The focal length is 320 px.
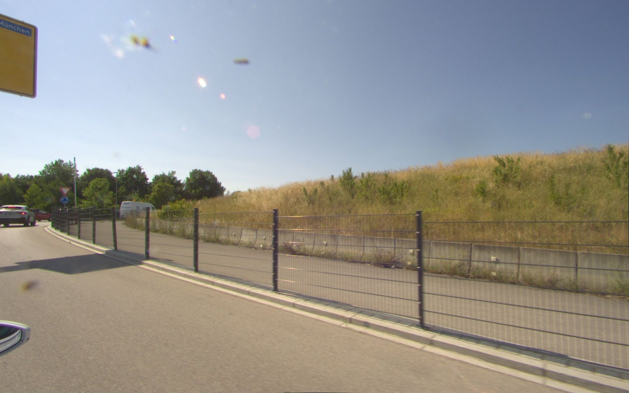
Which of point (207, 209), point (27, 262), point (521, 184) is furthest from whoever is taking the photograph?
point (207, 209)

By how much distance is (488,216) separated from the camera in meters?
12.1

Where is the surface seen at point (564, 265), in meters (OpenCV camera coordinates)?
(5.22, 1.27, 6.72)

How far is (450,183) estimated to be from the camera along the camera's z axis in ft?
56.0

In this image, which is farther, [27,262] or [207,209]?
[207,209]

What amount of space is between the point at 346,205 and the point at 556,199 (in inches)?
373

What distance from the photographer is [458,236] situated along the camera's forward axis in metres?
11.8

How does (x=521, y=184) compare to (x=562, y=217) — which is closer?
(x=562, y=217)

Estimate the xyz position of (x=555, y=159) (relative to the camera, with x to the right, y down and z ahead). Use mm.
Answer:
(14431, -2455, 19321)

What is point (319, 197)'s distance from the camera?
21288 millimetres

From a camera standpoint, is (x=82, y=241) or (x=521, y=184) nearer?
(x=82, y=241)

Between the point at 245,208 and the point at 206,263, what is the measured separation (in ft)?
41.5

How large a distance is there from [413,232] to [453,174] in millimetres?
8321

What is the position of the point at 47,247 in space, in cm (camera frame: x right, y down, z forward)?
(-945, 151, 1134)

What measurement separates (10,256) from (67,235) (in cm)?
615

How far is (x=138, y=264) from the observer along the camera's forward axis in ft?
27.0

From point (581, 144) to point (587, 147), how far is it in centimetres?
158

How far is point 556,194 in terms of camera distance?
1175 cm

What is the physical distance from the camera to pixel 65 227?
54.2 ft

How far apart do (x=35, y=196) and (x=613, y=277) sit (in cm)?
9834

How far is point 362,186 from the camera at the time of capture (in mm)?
18643

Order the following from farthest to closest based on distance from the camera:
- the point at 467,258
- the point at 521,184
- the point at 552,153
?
the point at 552,153 → the point at 521,184 → the point at 467,258

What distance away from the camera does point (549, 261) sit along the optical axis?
22.7 feet
